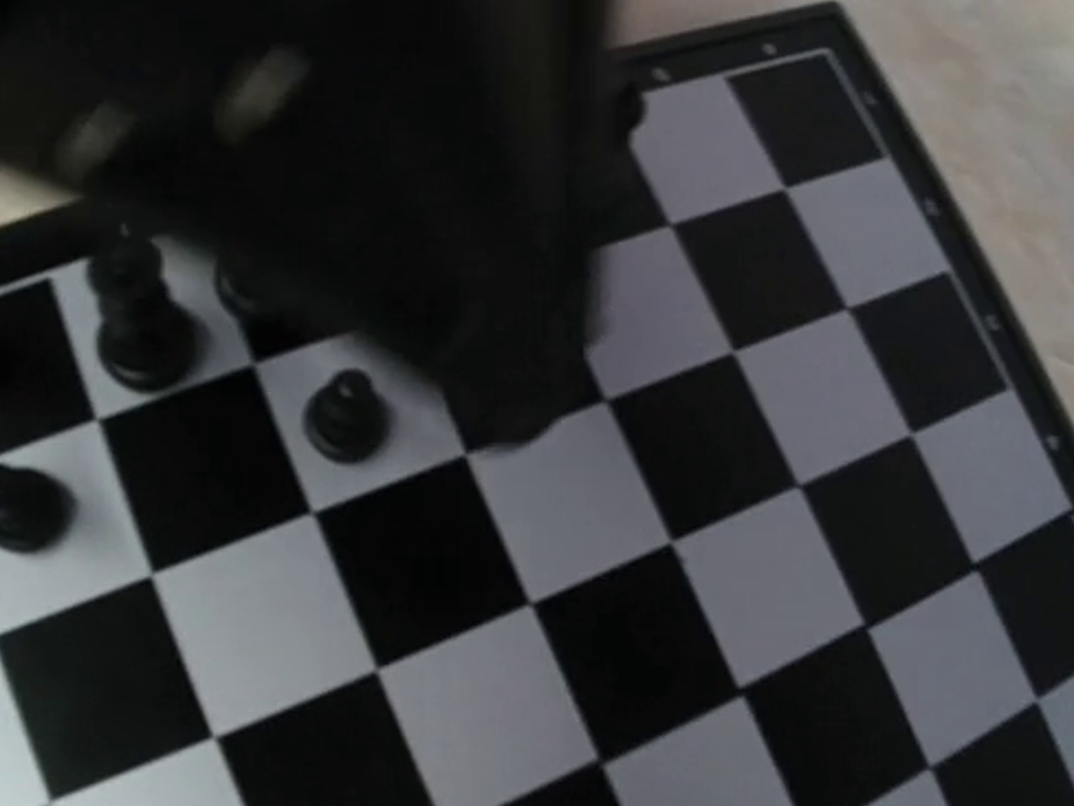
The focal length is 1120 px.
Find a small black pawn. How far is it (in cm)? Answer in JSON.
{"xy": [346, 417], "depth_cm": 20.6}
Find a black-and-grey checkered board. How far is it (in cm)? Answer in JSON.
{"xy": [758, 659], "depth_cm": 21.7}
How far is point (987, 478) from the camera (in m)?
0.242
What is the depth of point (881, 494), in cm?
23.4
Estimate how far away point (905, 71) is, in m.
0.295
